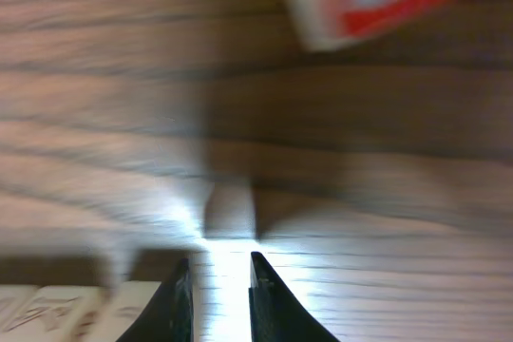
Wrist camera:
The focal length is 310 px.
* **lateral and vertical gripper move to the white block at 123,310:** 32 mm to the left and 22 mm down
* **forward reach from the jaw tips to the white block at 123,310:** 8 mm
